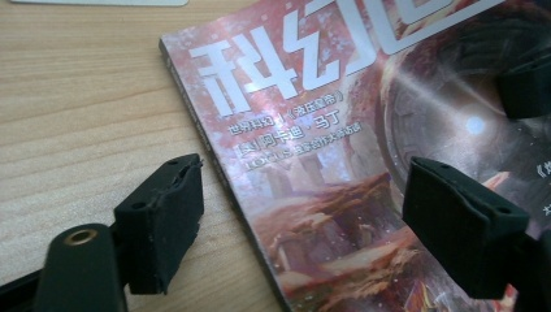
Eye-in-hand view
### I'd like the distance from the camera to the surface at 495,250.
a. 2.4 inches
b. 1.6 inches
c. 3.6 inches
a. 2.4 inches

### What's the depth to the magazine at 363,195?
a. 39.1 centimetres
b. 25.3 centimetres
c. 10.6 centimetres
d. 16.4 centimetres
c. 10.6 centimetres

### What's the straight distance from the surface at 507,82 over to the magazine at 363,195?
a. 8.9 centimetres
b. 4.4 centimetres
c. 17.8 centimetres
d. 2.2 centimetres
a. 8.9 centimetres

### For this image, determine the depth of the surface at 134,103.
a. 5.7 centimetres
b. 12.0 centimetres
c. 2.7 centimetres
b. 12.0 centimetres

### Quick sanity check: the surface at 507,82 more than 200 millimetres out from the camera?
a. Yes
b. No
b. No

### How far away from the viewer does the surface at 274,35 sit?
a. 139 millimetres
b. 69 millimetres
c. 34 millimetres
a. 139 millimetres

